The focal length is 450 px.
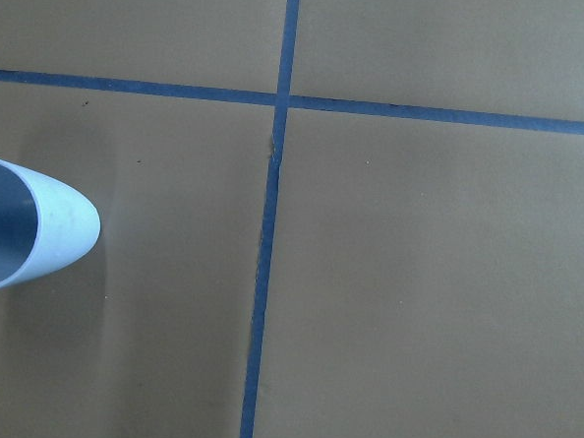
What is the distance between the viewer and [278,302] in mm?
360

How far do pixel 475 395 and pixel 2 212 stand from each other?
387 millimetres

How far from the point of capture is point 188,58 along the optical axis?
366 millimetres

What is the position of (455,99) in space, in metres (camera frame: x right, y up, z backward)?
(0.130, 0.095, -0.361)

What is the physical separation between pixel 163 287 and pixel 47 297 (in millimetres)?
94

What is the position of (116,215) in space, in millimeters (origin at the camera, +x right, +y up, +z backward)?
(-141, 3, -364)

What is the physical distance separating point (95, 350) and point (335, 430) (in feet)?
0.654

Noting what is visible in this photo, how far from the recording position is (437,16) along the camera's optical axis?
1.192 feet

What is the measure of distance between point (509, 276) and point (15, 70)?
1.415 feet

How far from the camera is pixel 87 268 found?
364mm

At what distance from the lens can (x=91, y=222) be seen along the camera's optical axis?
13.49 inches

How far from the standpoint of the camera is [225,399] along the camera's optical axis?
0.359 metres

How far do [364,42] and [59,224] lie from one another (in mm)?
262

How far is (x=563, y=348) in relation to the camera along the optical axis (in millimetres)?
355

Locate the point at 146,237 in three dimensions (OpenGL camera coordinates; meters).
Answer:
(-0.117, -0.015, -0.363)

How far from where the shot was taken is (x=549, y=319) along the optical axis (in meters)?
0.356

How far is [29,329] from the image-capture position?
0.363m

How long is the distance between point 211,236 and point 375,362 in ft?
0.531
